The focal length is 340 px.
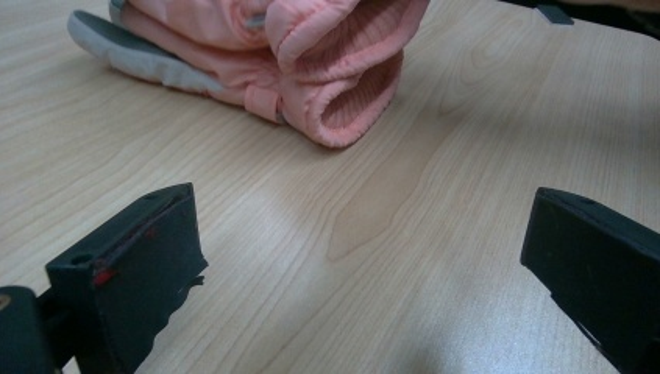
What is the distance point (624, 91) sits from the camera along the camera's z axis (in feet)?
0.80

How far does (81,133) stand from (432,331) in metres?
0.21

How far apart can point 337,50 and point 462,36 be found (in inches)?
7.39

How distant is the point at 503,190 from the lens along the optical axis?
0.566ft

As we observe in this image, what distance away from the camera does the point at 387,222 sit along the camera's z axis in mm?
156

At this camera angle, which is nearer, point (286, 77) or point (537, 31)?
point (286, 77)

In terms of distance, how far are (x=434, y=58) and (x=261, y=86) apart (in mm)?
150

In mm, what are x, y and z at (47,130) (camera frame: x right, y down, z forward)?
(-161, -32, 191)

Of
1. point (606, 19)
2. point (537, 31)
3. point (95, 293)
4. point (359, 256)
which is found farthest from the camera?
point (606, 19)

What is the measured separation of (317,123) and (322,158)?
0.064ft

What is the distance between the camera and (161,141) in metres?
0.19

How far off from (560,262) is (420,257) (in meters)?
0.07

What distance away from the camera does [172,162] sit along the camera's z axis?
0.18 m

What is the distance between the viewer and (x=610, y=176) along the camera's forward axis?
183 mm

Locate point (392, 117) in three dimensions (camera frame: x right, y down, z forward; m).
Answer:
(0.039, -0.043, 0.211)

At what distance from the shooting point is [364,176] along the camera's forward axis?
17.5 cm

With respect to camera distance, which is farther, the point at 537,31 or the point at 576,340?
the point at 537,31

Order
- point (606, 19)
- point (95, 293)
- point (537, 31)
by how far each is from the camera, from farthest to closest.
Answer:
point (606, 19) → point (537, 31) → point (95, 293)

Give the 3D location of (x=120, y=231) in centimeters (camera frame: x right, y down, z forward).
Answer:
(-4.0, 0.9, 6.5)

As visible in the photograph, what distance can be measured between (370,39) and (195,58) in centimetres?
10.6

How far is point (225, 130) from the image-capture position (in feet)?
0.65

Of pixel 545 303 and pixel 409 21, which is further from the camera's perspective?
pixel 409 21

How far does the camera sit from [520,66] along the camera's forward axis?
26.6cm
